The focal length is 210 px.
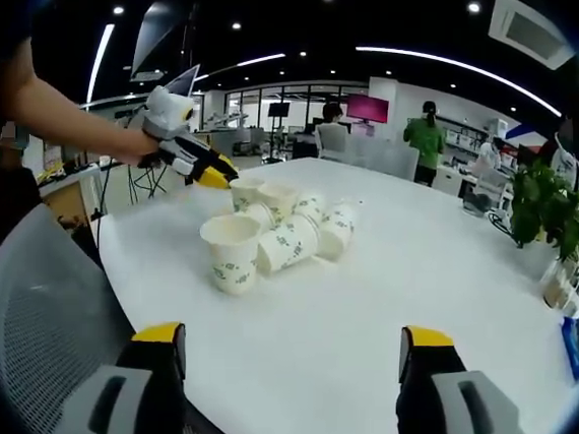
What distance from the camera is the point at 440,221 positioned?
0.545 metres

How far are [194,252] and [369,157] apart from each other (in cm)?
105.6

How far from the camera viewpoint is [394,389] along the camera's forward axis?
13.9cm

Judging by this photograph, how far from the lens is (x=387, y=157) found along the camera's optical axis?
1044 millimetres

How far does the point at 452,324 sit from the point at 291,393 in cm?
23.3

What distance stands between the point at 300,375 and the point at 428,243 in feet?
1.329

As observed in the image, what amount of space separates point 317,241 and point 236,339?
0.180 meters

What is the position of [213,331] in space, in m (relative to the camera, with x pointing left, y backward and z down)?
(0.083, -0.201, 0.125)

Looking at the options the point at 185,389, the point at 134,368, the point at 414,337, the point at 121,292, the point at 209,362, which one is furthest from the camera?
the point at 121,292

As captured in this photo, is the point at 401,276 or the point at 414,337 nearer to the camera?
the point at 414,337

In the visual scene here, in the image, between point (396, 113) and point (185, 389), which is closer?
point (185, 389)

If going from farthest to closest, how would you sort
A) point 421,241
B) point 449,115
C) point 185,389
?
1. point 449,115
2. point 421,241
3. point 185,389

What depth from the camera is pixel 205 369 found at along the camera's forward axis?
0.511 ft

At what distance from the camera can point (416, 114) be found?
3.692 m

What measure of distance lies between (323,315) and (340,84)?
5.661 metres

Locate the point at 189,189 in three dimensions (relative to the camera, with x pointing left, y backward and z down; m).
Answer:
(0.324, -0.639, -0.091)

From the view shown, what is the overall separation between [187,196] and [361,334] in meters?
0.562

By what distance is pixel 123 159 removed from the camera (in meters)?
0.265

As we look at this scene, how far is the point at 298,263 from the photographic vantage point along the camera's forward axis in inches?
12.94

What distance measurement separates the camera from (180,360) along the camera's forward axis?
7.0 centimetres

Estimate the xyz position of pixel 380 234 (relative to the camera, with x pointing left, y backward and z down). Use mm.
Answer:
(-198, -438, 37)

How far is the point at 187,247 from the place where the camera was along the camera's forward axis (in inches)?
13.53
